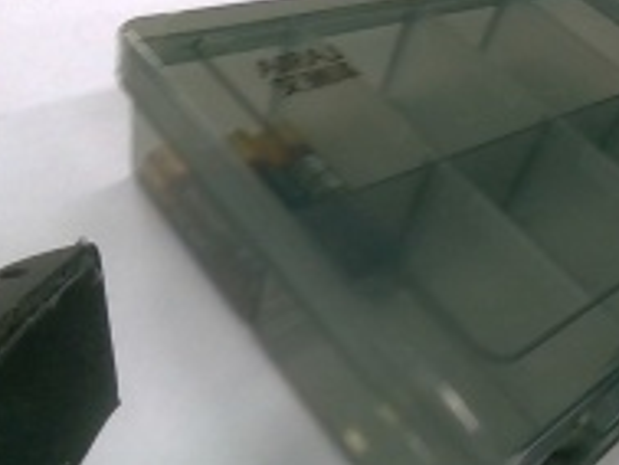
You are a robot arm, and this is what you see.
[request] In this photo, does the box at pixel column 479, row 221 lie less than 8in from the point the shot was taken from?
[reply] yes
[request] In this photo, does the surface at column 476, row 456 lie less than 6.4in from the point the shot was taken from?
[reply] yes
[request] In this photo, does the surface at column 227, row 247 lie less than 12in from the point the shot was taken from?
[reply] yes
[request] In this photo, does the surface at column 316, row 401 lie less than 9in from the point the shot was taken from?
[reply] yes
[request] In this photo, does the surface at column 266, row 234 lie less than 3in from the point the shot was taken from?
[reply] no
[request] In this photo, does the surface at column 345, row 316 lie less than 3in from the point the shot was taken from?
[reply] no
